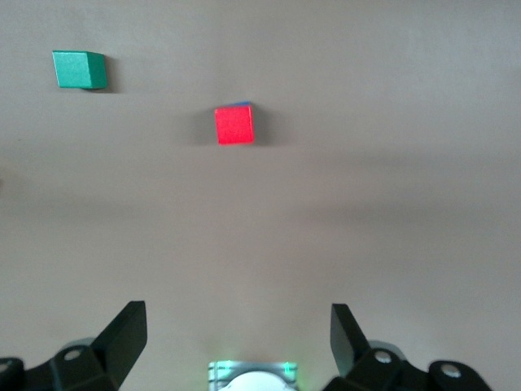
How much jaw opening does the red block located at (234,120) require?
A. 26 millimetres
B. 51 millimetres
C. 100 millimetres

B

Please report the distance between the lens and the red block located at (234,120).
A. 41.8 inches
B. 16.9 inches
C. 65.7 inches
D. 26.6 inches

B

